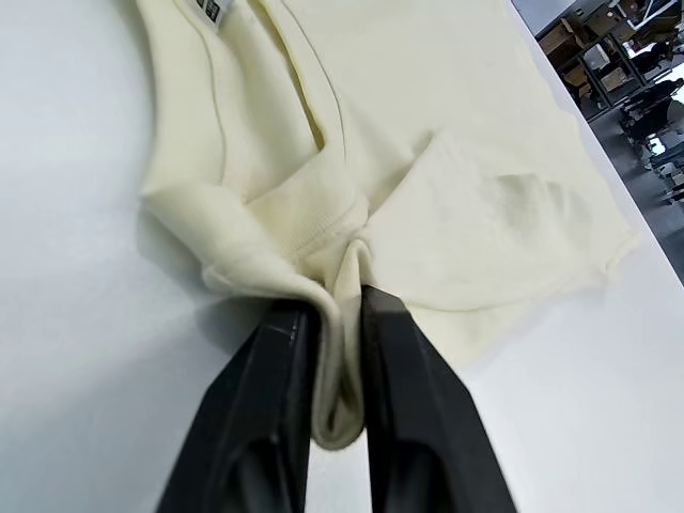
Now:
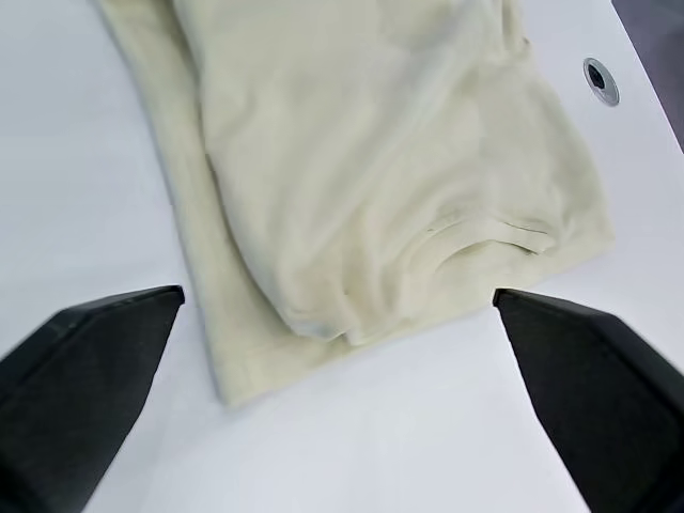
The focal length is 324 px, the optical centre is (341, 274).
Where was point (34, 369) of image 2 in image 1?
on the gripper
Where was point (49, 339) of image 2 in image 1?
on the gripper
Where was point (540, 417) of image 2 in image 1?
on the gripper
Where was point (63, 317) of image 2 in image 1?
on the gripper
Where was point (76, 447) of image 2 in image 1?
on the gripper
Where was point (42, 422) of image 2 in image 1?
on the gripper
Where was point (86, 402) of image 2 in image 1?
on the gripper
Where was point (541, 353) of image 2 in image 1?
on the gripper
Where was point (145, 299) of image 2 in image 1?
on the gripper
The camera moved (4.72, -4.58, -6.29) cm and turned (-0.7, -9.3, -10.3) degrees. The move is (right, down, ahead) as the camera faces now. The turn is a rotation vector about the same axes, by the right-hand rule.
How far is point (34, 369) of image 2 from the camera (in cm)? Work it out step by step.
Same point in image 1: it moves with the camera, so can't triangulate
Depth by eye ~ 5.2 cm
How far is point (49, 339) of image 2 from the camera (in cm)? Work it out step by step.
Same point in image 1: it moves with the camera, so can't triangulate
Depth by eye ~ 5.7 cm
